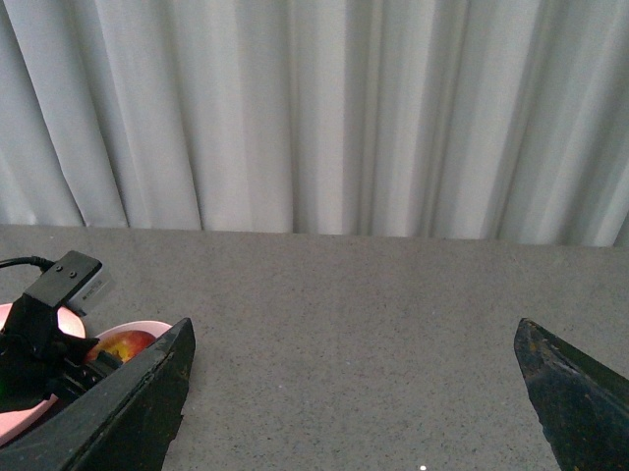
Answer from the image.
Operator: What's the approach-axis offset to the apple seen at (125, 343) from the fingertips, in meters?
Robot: About 0.234 m
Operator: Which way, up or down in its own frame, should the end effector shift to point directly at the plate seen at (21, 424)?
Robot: Down
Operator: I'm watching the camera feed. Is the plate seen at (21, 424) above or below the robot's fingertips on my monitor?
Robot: Below
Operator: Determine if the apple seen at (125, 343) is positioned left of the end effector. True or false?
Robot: True
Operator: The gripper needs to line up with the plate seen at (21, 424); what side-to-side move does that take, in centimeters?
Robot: 28.3 cm left
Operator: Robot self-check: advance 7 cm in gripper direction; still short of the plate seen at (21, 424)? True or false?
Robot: True
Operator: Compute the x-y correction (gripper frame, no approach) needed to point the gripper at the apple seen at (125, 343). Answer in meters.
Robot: 0.216 m left and 0.241 m down
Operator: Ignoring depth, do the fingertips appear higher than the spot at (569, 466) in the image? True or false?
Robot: True
